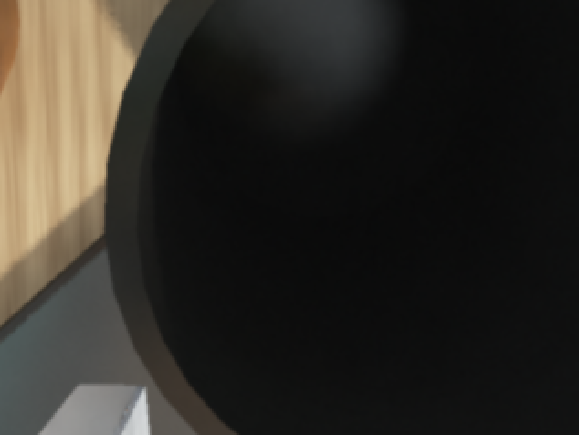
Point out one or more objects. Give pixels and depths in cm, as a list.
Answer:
- mug (455, 192): 16.2 cm

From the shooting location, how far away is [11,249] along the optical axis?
0.593 feet

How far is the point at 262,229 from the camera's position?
6.31 inches

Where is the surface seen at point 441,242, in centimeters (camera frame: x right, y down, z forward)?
(3.2, 0.5, 15.0)

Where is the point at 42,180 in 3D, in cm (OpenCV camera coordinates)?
(-5.8, -0.9, 17.6)

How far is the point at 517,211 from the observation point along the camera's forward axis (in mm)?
136

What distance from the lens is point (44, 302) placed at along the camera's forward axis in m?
0.178

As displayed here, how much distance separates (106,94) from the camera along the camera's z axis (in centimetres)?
17.1

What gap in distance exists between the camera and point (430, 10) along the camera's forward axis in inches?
6.60

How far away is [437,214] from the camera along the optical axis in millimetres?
161

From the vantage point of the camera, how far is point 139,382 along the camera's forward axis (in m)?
0.187

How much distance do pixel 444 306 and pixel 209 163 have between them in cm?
7.0

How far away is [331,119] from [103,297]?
0.229ft
